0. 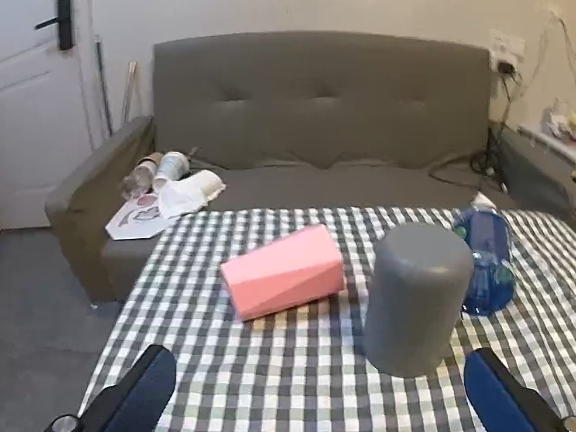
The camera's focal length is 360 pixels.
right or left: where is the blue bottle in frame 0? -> right
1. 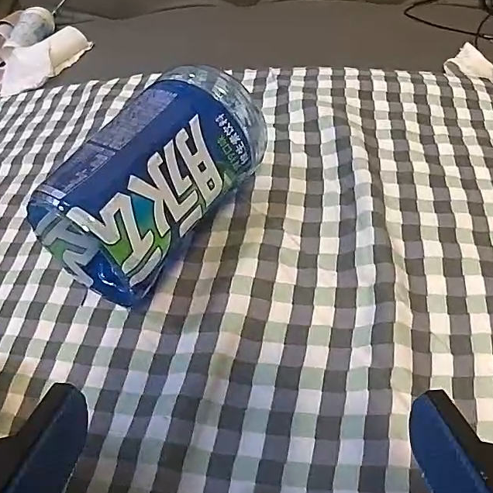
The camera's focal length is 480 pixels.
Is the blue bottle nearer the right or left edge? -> left
